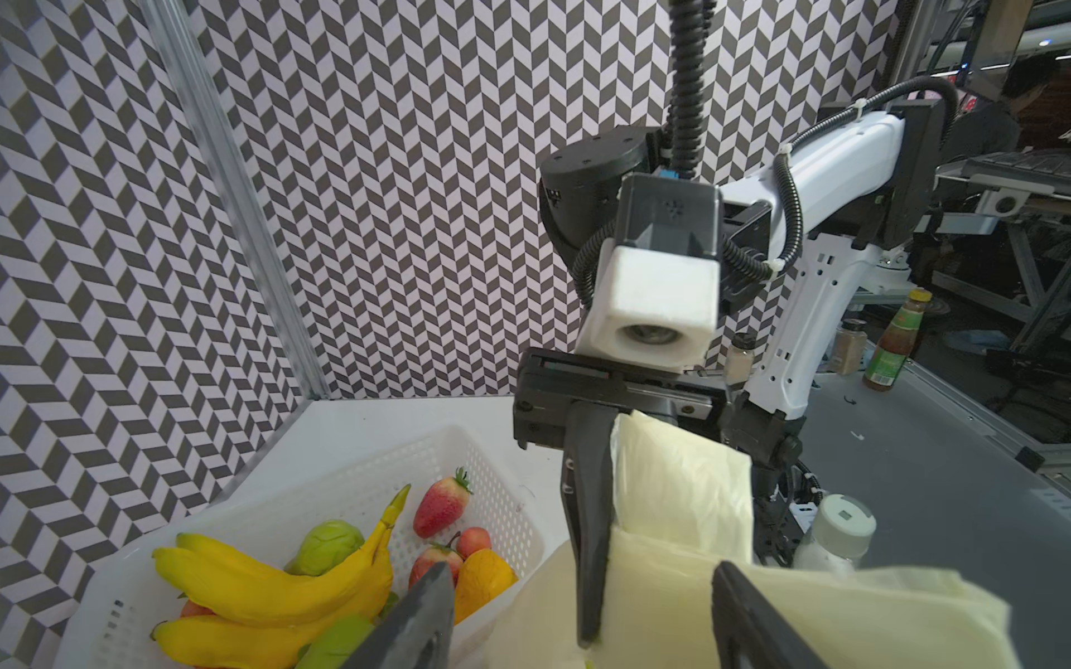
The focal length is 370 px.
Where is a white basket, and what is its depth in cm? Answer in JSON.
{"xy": [324, 492], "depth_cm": 42.6}
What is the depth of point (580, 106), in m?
0.56
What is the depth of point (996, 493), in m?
0.54
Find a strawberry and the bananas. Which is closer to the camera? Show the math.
Strawberry: pixel (441, 503), depth: about 45.5 cm
Bananas: pixel (272, 591), depth: about 32.9 cm
Comparison: 32.9 < 45.5
Closer: bananas
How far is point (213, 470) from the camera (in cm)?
53.3
